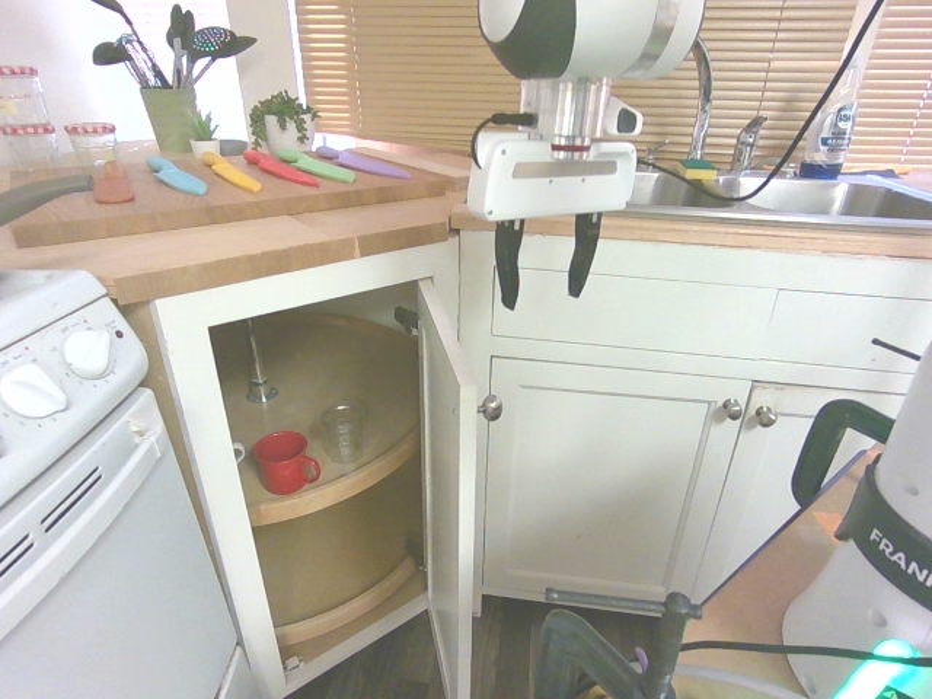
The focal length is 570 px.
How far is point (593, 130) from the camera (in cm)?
53.5
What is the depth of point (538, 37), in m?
0.39
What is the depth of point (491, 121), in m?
0.52
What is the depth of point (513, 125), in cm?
53.3
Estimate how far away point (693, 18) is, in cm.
42.9
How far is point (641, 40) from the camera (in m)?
0.42
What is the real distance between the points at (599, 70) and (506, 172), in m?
0.12
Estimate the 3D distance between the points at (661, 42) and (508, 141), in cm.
14.7
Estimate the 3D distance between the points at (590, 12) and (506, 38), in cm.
6.0
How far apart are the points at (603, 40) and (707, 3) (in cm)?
9.2
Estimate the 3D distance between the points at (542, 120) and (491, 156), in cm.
6.2
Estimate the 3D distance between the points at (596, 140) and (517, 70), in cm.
16.9
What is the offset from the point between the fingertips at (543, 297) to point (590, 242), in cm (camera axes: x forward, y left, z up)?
-0.8, -5.1, 6.1
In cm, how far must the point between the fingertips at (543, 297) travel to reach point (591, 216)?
10.2
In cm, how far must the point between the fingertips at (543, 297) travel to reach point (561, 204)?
10.8
